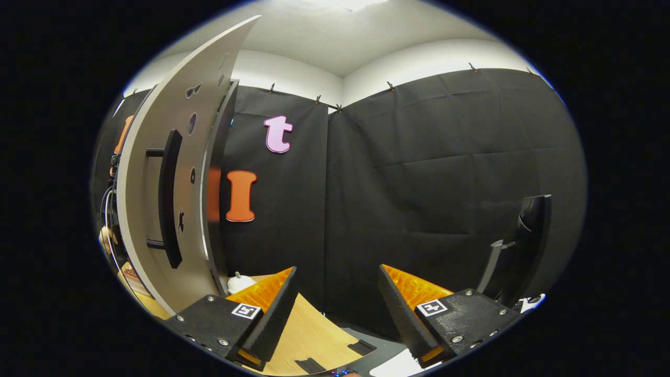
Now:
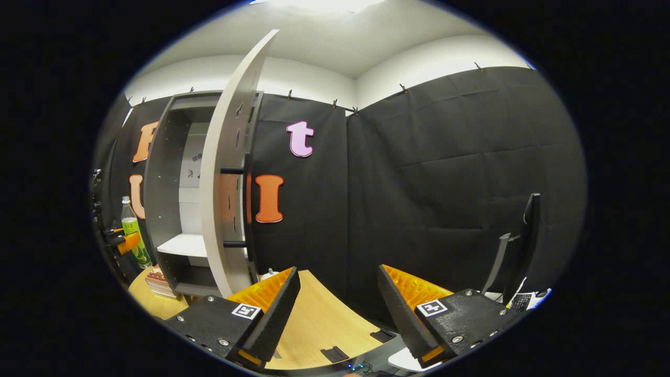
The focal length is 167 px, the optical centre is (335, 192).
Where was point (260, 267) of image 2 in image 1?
[229, 269]
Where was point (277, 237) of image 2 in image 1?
[247, 237]
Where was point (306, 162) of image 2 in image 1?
[283, 159]
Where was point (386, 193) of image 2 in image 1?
[365, 194]
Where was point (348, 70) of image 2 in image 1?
[337, 68]
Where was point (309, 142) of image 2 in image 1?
[287, 138]
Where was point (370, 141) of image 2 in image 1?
[351, 139]
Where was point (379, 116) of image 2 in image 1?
[363, 114]
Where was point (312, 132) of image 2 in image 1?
[290, 127]
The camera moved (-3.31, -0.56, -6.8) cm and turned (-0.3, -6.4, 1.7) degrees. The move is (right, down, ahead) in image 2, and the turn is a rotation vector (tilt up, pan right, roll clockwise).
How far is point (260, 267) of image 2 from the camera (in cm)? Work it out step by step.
Match in image 1: (229, 269)
Lens distortion: too large to triangulate
Depth ~ 82.7 cm
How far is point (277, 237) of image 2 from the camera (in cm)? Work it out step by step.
Match in image 1: (247, 237)
Lens distortion: too large to triangulate
Depth ~ 91.9 cm
